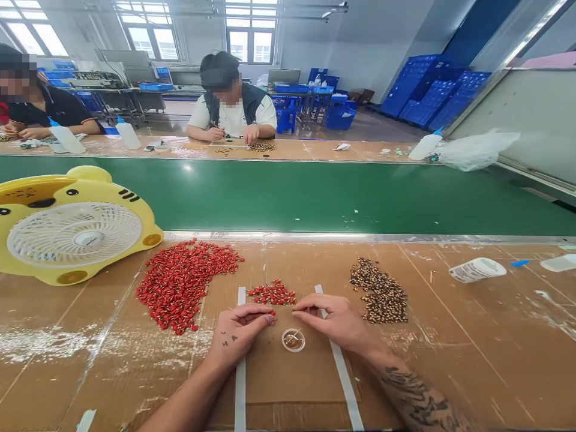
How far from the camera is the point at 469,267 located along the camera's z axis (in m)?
0.512

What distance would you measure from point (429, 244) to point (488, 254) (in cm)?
15.2

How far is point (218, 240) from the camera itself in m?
0.489

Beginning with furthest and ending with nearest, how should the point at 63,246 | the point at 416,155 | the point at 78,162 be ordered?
1. the point at 416,155
2. the point at 78,162
3. the point at 63,246

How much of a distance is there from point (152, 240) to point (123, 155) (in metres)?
0.869

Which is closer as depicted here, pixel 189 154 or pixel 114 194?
pixel 114 194

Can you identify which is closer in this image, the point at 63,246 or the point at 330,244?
the point at 63,246

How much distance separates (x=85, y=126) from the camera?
0.937m

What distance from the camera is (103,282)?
0.351 metres

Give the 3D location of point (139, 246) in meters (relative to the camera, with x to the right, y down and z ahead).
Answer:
(-0.362, 0.099, 0.399)

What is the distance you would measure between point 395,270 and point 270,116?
4.114 feet

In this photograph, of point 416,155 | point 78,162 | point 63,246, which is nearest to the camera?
point 63,246

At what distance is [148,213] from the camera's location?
0.369m

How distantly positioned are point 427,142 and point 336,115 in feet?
10.818

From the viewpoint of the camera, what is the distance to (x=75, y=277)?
12.43 inches

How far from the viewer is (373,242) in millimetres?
584

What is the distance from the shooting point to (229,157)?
95.7cm

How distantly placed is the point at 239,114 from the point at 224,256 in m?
1.190

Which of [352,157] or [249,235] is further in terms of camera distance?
[352,157]

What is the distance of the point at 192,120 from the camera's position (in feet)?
3.663

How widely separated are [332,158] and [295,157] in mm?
195

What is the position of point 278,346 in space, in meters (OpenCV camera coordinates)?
(-0.020, 0.308, 0.338)

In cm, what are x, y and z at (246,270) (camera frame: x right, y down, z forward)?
(-10.2, 17.2, 43.8)
